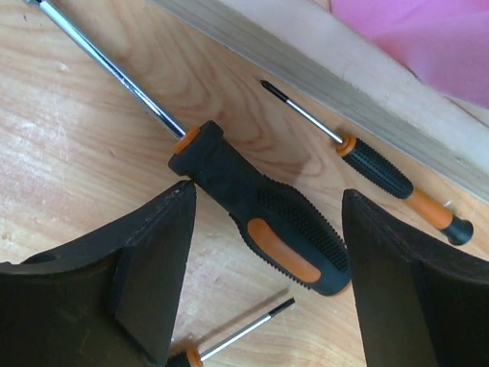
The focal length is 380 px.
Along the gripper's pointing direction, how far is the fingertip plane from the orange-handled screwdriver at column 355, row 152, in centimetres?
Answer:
Roughly 2.9 cm
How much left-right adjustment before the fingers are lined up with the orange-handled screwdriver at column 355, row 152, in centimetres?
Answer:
Right 4.0 cm
